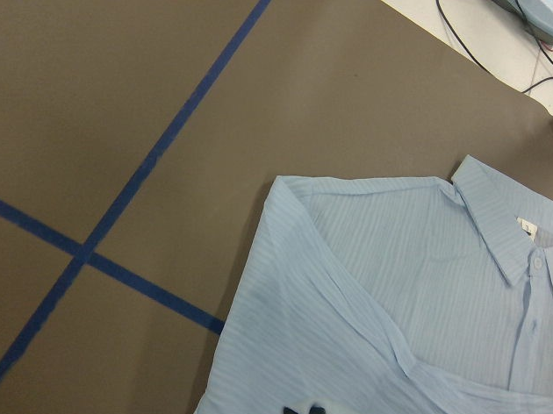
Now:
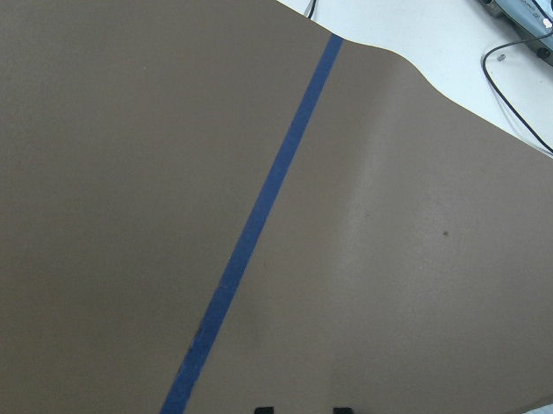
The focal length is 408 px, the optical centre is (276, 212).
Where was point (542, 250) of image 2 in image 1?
[426, 99]
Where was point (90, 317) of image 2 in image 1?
[134, 77]
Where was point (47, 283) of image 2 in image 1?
[112, 57]
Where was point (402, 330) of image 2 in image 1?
[316, 121]
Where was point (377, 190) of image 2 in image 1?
[313, 45]
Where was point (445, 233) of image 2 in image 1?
[356, 77]
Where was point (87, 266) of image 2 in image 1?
[133, 52]
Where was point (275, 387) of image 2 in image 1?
[233, 131]
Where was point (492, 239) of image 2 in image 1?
[390, 87]
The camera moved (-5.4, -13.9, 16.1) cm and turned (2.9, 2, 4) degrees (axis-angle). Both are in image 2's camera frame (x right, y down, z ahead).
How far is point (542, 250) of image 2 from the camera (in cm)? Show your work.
Same point in image 1: (426, 99)
Lens distortion: small
With the camera's turn undone = (426, 99) rotated by (-2.9, -2, -4) degrees = (401, 113)
Parallax in x = 401 - 542 = -141 px
Pixels from centre = 401 - 276 = 125 px
Depth = (focal length · move right - pixels from centre · move ahead) / parallax = (408 · (-5.4) - 125 · 16.1) / (-141) = (-2203.2 - 2012.5) / (-141) = -4215.7 / (-141) = 29.9 cm
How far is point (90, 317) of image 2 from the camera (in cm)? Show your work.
Same point in image 1: (134, 77)
Lens distortion: small
With the camera's turn undone = (134, 77) rotated by (-2.9, -2, -4) degrees = (112, 109)
Parallax in y = 109 - 317 = -208 px
Pixels from centre = 109 - 212 = -103 px
Depth = (focal length · move down - pixels from centre · move ahead) / parallax = (408 · (-13.9) - (-103) · 16.1) / (-208) = (-5671.2 - (-1658.3)) / (-208) = -4012.9 / (-208) = 19.3 cm
